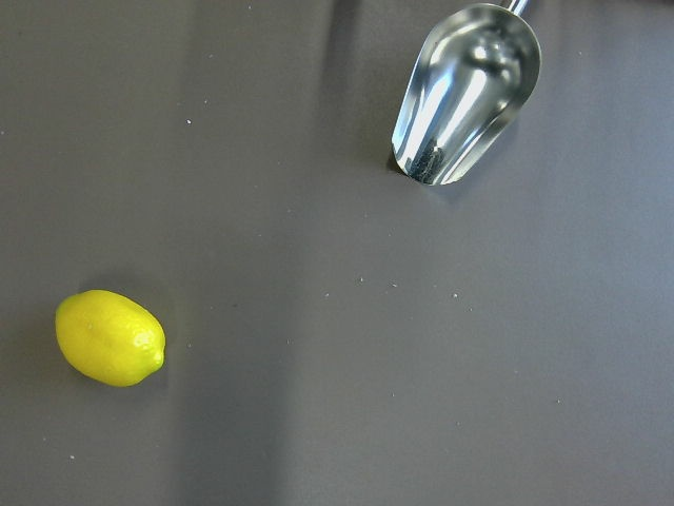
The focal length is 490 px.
Could you estimate how far the surface at (x=316, y=153) is from the camera?

Approximately 416 mm

What's the camera's distance to the surface at (x=563, y=250)?

Approximately 404 mm

What is the distance between the camera and the surface at (x=312, y=209)?

Approximately 412 mm

Let me know the depth of the surface at (x=411, y=410).

Approximately 396 mm

